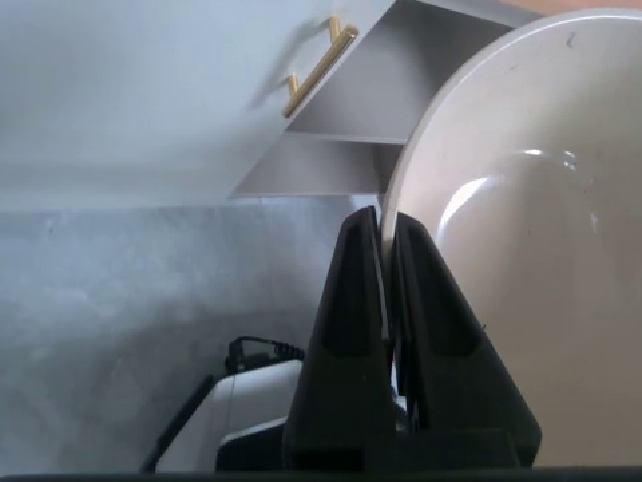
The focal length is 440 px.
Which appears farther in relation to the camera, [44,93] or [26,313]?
[26,313]

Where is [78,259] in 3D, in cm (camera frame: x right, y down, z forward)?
(-44.3, 3.3, 82.3)

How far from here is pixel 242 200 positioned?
979 mm

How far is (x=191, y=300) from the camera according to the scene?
0.901m

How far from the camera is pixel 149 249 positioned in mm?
881

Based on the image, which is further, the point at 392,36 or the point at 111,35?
the point at 392,36

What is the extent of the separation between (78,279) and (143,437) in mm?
316

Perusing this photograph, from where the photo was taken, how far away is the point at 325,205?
1.070m

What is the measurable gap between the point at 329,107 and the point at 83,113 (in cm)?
34.0

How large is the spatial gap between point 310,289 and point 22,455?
0.598m

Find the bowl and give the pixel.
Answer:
[594, 241]

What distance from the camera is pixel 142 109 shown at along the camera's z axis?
0.415m

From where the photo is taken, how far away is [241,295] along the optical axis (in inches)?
37.20

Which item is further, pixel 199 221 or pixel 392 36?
pixel 199 221

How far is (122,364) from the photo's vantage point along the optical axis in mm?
828

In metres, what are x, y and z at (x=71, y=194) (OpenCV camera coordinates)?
(-0.360, -0.067, 0.652)

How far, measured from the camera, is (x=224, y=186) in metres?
0.733

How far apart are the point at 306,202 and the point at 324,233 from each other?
8.5cm
